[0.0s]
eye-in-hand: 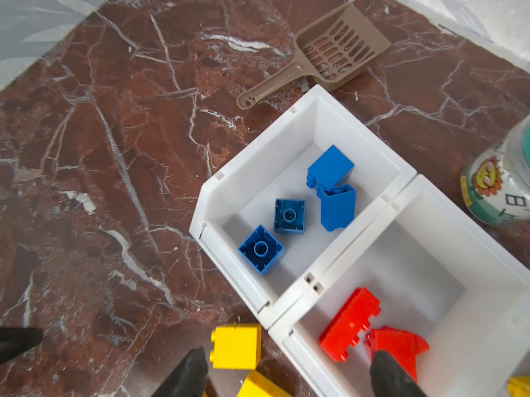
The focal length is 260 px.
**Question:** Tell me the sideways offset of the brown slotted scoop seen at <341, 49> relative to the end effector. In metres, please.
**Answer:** Close to 0.081 meters to the right.

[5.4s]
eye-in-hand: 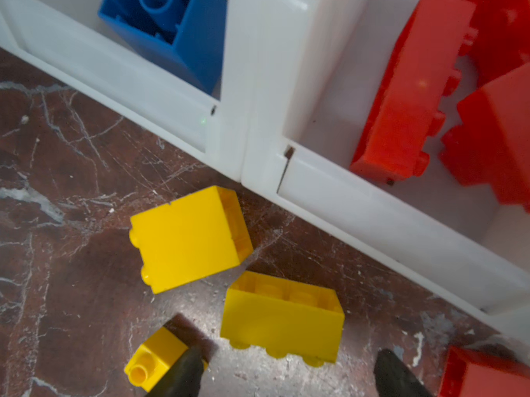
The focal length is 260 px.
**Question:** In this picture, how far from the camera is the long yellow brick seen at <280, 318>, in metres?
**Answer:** 0.106 meters from the camera.

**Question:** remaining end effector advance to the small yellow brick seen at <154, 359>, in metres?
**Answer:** 0.019 meters forward.

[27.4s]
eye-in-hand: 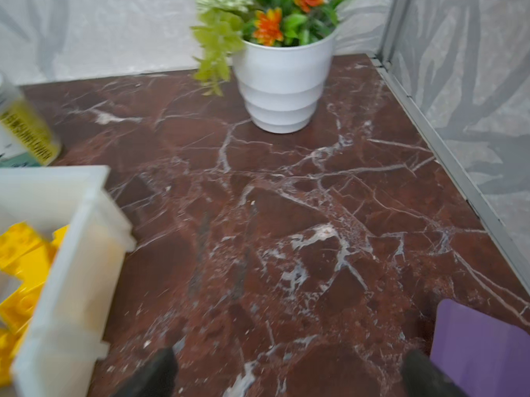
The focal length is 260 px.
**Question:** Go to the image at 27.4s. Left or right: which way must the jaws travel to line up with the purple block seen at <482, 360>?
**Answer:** Right, judging by the image.

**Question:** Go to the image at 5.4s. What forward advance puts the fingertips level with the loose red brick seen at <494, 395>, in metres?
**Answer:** Something like 0.007 meters.

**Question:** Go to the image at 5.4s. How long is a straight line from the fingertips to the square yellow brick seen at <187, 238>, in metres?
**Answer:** The square yellow brick seen at <187, 238> is 0.057 meters away.

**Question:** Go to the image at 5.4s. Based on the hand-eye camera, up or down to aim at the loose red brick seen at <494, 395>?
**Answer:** Move down in the image.

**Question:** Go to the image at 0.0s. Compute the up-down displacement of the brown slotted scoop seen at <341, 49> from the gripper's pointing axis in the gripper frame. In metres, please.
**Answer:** Looks like 0.109 meters up.

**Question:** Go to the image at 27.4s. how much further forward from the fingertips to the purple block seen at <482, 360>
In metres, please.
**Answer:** About 0.070 meters, forward only.

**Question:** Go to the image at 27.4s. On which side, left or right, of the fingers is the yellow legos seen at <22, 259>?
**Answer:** Going by the photo, left.

